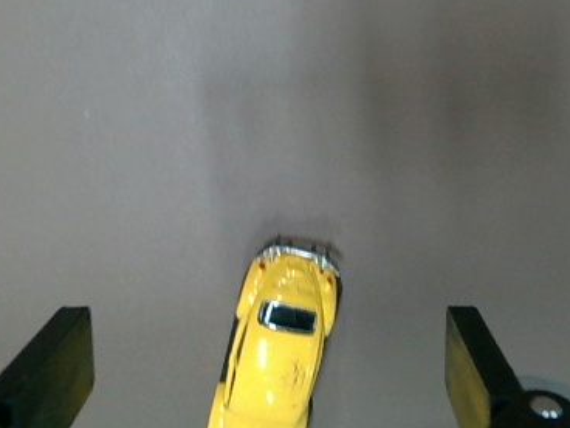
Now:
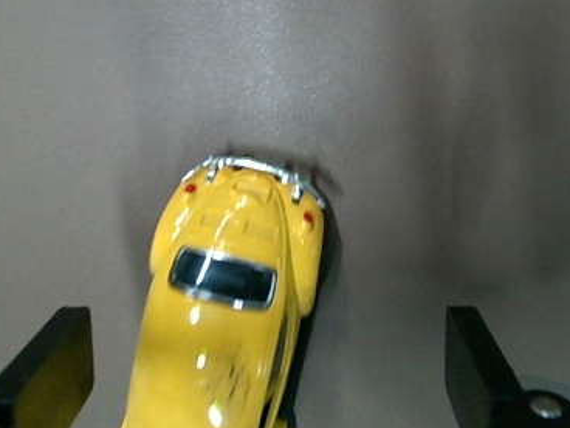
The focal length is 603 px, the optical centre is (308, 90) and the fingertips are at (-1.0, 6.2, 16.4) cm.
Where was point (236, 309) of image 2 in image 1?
[295, 336]
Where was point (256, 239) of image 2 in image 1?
[303, 294]
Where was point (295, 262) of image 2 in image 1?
[324, 307]
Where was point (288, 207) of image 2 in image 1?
[318, 274]
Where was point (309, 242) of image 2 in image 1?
[330, 294]
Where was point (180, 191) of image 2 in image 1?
[254, 267]
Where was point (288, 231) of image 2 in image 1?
[320, 289]
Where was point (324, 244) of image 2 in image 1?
[337, 295]
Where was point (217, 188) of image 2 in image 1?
[277, 265]
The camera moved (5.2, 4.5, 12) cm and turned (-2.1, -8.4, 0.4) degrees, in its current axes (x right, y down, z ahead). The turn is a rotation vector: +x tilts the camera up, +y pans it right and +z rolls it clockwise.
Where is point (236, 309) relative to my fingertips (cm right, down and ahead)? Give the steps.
Same point in image 1: (295, 336)
Lens distortion: small
Corrected for the turn = (295, 336) rotated by (2.1, 8.4, -0.4) degrees = (385, 312)
Shift in x = 385 − 236 = 149 px
Pixels from centre = 385 − 308 = 77 px
Depth = (focal length × move right − pixels from centre × move ahead) ÷ shift = (603 × 5.2 − 77 × 12) ÷ 149 = (3135.6 − 924) ÷ 149 = 2211.6 ÷ 149 = 14.8 cm
Right of the camera = (x − centre x) × depth ÷ focal length = (236 − 308) × 14.8 ÷ 603 = -1.8 cm
Down from the camera = (y − centre y) × depth ÷ focal length = (309 − 90) × 14.8 ÷ 603 = 5.4 cm
From the fingertips = (right, down, depth) − fingertips = (-1.8, 5.4, 14.8) − (-1.0, 6.2, 16.4) = (-0.8, -0.8, -1.6) cm
If I closed now, would that point be between the fingertips? yes
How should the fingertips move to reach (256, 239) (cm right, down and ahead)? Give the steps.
Same point in image 1: (303, 294)
Lens distortion: small
Corrected for the turn = (303, 294) rotated by (2.1, 8.4, -0.4) degrees = (393, 271)
Shift in x = 393 − 256 = 137 px
Pixels from centre = 393 − 308 = 85 px
Depth = (focal length × move right − pixels from centre × move ahead) ÷ shift = (603 × 5.2 − 85 × 12) ÷ 137 = (3135.6 − 1020) ÷ 137 = 2115.6 ÷ 137 = 15.4 cm
Right of the camera = (x − centre x) × depth ÷ focal length = (256 − 308) × 15.4 ÷ 603 = -1.3 cm
Down from the camera = (y − centre y) × depth ÷ focal length = (239 − 90) × 15.4 ÷ 603 = 3.8 cm
From the fingertips = (right, down, depth) − fingertips = (-1.3, 3.8, 15.4) − (-1.0, 6.2, 16.4) = (-0.3, -2.4, -1.0) cm
If I closed now, would that point be between the fingertips? no
